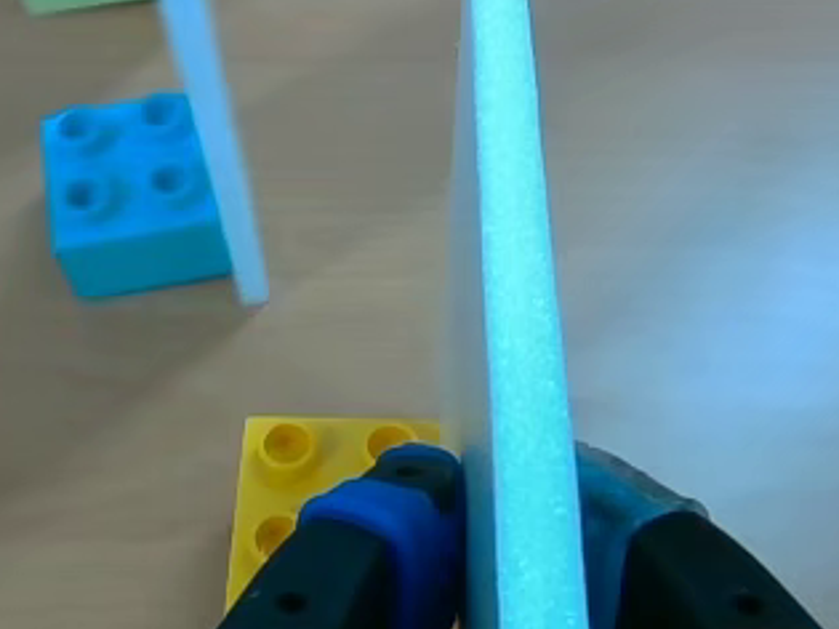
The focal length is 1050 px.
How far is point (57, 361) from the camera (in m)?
0.202
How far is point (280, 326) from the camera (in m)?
0.204
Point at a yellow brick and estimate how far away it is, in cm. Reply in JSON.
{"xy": [299, 457], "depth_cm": 17.7}
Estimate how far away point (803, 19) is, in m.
0.234
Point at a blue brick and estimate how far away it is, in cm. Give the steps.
Location: (134, 217)
Edge pixels: (114, 106), (147, 289)
Size in the image = sqrt((147 - 114)^2 + (289 - 106)^2) = 186 px
True size: about 3.6 cm
Distance = focal length * true size / size in the image = 1050 * 3.6 / 186 = 20.3 cm
